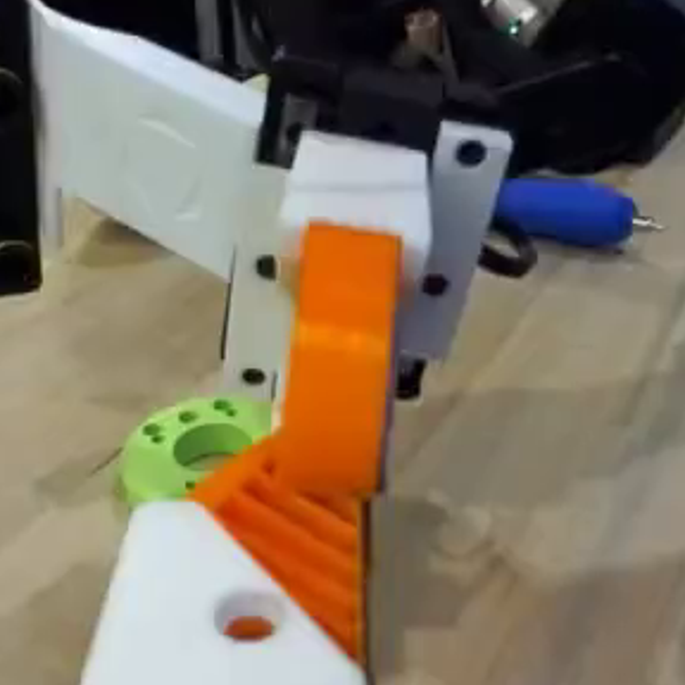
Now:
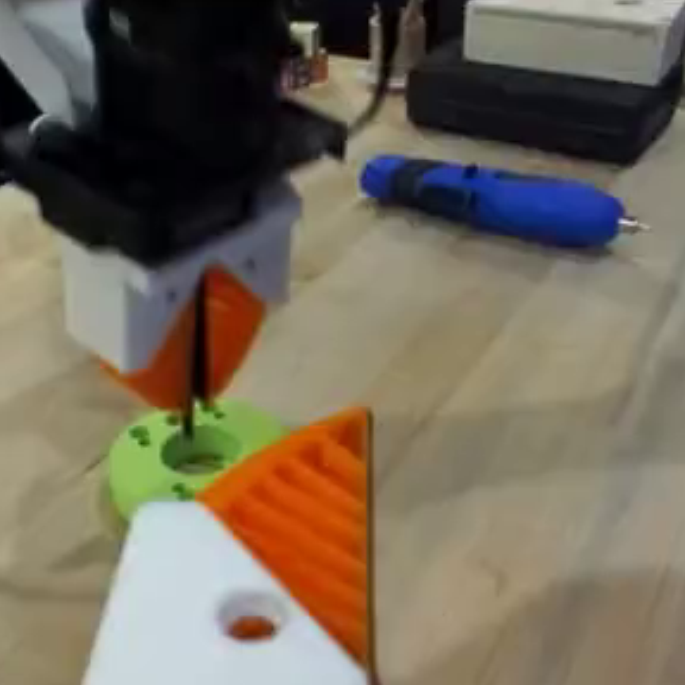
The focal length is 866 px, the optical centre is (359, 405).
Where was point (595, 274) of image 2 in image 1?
[608, 274]
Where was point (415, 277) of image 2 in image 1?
hidden
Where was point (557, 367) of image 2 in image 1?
[568, 367]
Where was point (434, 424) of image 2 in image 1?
[444, 423]
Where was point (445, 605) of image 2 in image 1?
[455, 604]
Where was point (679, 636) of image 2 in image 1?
out of view
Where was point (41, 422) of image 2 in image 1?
[54, 419]
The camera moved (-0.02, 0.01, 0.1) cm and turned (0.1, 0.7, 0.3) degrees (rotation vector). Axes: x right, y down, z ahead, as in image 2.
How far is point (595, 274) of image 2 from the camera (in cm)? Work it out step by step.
Match in image 1: (608, 274)
Lens distortion: small
With the camera's turn undone = (608, 274) rotated by (-0.1, -0.7, -0.3) degrees = (596, 275)
Shift in x = 596 - 595 = 1 px, too small to triangulate
Depth ≈ 61.1 cm
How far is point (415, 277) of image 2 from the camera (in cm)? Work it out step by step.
Match in image 1: hidden, so can't triangulate
Depth ≈ 60.8 cm
